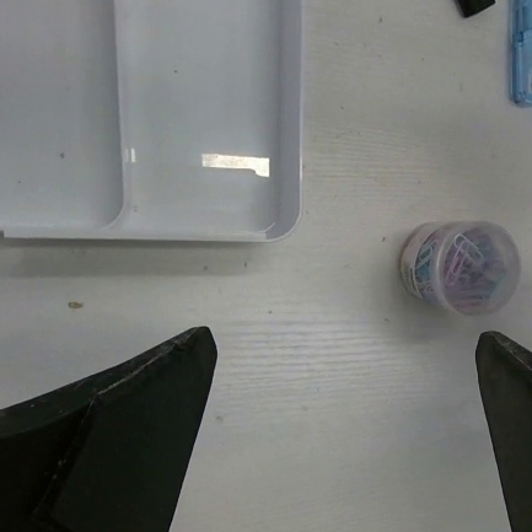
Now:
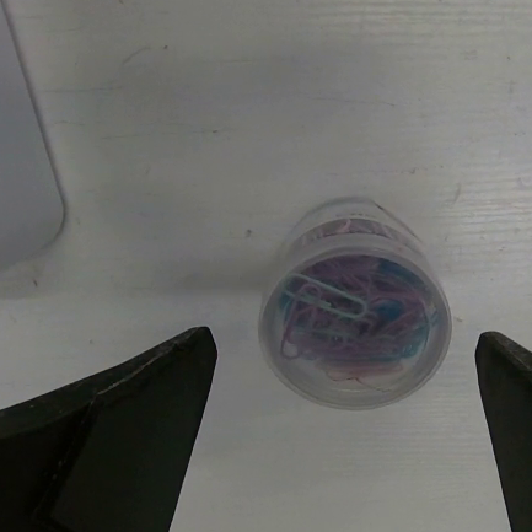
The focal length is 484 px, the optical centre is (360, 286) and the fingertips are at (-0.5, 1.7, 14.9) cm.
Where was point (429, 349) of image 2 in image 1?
[506, 287]
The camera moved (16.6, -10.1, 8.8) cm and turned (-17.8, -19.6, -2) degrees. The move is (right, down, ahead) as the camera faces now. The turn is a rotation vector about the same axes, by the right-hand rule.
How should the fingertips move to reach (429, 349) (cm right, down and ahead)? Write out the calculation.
Same point in image 1: (506, 287)
Lens distortion: small
Corrected for the turn = (506, 287) rotated by (17.8, 19.6, 2) degrees = (736, 125)
Shift in x = 736 - 429 = 307 px
Pixels from centre = 736 - 360 = 376 px
Depth = (focal length * move right - pixels from centre * move ahead) / shift = (484 * 16.6 - 376 * 8.8) / 307 = (8034.4 - 3308.8) / 307 = 4725.6 / 307 = 15.4 cm
Right of the camera = (x - centre x) * depth / focal length = (429 - 360) * 15.4 / 484 = 2.2 cm
Down from the camera = (y - centre y) * depth / focal length = (349 - 286) * 15.4 / 484 = 2.0 cm
Offset = (right, down, depth) - fingertips = (2.2, 2.0, 15.4) - (-0.5, 1.7, 14.9) = (2.7, 0.3, 0.5) cm
Would closing now pinch that exact spot? maybe
